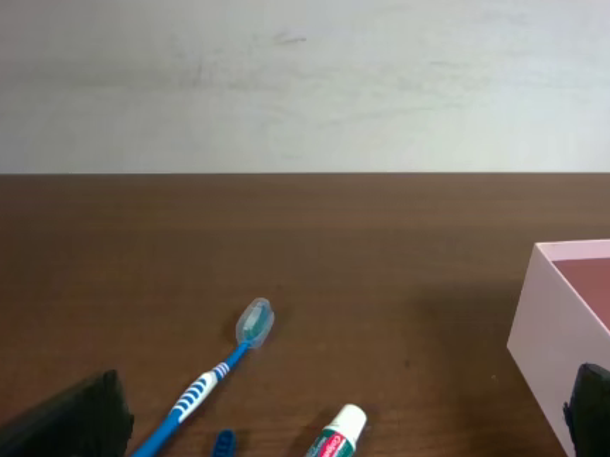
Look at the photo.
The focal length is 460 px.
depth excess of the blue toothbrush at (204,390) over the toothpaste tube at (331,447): 54 millimetres
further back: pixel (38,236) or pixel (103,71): pixel (103,71)
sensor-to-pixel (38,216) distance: 543 millimetres
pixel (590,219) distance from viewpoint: 499 millimetres
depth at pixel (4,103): 609 millimetres
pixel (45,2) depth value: 548 millimetres
